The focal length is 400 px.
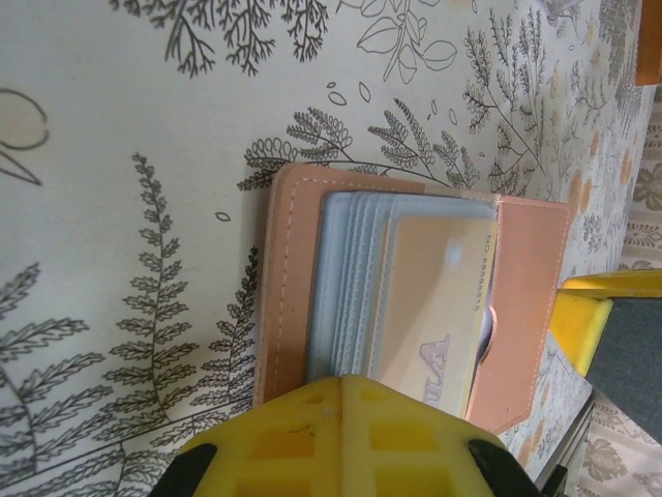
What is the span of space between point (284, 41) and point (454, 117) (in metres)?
0.075

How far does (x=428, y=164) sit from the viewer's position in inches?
5.04

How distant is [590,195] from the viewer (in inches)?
12.81

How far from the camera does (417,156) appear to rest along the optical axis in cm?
12.2

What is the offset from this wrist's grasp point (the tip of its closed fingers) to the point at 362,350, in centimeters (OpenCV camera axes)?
(0.5, -1.0, 0.2)

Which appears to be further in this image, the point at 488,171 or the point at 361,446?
the point at 488,171

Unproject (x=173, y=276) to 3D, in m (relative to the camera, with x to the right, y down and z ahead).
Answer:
(-0.028, 0.005, 0.070)

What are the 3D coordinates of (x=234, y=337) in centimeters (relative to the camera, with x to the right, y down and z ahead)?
(-2.1, 1.8, 8.2)

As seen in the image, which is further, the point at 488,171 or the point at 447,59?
the point at 488,171

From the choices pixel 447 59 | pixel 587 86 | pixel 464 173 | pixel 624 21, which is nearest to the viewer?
pixel 447 59

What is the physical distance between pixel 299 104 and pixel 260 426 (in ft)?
0.208

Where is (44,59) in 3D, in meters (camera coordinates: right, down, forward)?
(-0.038, -0.025, 0.052)

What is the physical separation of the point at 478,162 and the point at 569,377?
35.5 centimetres

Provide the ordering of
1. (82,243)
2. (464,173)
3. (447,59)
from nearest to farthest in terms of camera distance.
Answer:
(82,243) → (447,59) → (464,173)

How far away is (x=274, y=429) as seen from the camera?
0.071m

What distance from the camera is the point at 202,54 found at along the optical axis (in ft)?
0.221

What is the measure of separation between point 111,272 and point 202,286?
1.7 cm

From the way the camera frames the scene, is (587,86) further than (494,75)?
Yes

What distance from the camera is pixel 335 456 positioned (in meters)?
0.060

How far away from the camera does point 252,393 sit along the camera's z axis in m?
0.089

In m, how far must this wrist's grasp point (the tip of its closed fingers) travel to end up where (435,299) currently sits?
0.038

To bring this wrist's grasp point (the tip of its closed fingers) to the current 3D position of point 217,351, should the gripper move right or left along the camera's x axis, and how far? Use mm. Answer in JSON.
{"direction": "left", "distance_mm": 25}

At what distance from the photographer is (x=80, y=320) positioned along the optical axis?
6.0cm

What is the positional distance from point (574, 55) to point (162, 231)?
25.4 centimetres

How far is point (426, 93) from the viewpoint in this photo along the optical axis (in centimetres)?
12.0

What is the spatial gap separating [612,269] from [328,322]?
1.840ft

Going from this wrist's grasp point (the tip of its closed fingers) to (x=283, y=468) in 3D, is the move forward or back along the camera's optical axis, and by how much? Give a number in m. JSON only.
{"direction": "back", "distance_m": 0.035}
